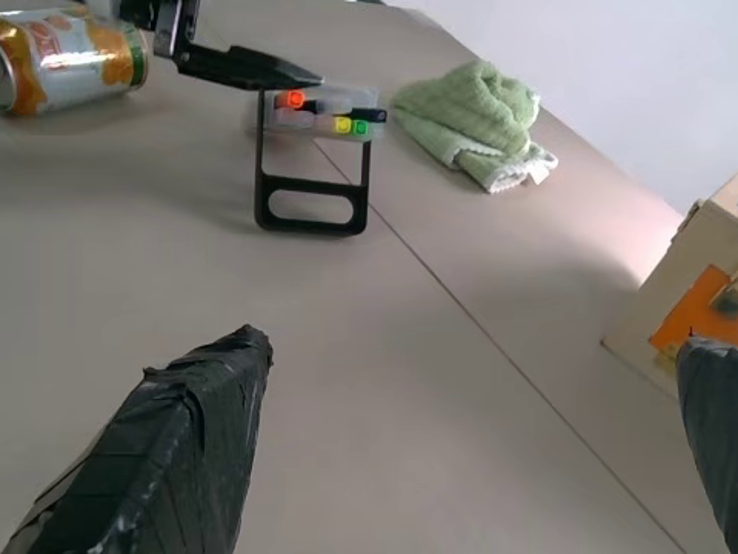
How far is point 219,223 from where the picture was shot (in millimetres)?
398

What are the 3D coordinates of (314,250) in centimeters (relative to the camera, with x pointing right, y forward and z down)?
(-3.6, 40.7, -1.7)

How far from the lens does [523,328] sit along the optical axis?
404 mm

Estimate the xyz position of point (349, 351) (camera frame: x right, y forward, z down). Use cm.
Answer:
(-1.0, 34.5, 4.3)

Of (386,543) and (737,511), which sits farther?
(386,543)

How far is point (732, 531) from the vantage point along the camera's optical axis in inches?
3.09

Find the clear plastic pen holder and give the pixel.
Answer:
[323, 111]

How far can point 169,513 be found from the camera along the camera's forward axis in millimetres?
65

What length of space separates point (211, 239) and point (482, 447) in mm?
207

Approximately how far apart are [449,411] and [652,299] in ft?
0.527

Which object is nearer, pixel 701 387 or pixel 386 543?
pixel 701 387

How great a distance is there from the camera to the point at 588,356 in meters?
0.400

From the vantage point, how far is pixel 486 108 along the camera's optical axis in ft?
1.796

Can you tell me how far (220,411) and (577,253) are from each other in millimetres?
471

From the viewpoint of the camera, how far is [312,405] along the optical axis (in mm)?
308

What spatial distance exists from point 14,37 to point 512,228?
1.222ft

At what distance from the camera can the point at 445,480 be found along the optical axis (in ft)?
0.964

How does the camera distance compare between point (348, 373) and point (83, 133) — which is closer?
point (348, 373)
